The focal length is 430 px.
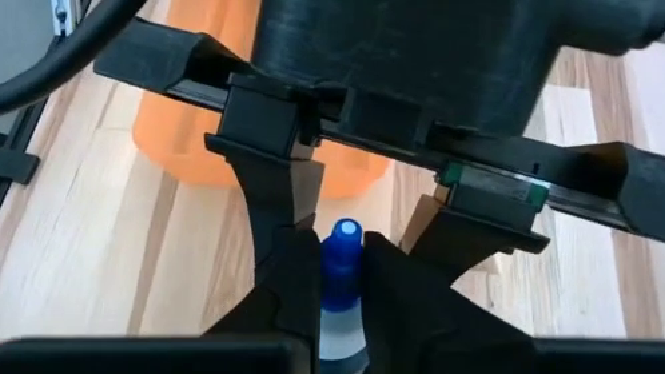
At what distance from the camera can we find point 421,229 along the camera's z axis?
0.123 m

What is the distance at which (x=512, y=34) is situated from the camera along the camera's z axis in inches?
2.33

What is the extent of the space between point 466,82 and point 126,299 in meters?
0.327

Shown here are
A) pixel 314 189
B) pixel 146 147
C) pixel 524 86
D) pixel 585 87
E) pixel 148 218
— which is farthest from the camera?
pixel 585 87

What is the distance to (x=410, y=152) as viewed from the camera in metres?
0.129

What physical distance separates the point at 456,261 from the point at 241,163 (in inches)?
2.61

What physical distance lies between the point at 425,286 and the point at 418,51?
0.129ft

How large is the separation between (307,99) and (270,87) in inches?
0.45

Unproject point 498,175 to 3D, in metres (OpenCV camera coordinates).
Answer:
(0.045, -0.003, 0.123)

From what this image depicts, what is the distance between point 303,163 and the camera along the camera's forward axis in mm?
132

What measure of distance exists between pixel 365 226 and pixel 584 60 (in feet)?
0.904

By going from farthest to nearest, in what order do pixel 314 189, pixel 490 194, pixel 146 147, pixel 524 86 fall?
1. pixel 146 147
2. pixel 314 189
3. pixel 490 194
4. pixel 524 86

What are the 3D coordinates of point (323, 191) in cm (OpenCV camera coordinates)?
(-0.8, 0.4, 35.7)

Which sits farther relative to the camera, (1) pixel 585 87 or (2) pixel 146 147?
(1) pixel 585 87

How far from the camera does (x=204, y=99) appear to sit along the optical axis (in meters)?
0.134

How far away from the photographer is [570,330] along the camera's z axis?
33.2 cm

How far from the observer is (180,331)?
12.34 inches

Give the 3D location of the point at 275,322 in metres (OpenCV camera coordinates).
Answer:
(-0.008, 0.019, 0.062)

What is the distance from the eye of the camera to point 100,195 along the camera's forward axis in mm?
349

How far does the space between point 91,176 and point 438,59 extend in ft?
1.203

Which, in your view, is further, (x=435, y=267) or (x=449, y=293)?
(x=435, y=267)

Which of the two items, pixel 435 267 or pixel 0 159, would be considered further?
pixel 0 159

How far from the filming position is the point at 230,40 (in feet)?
1.369
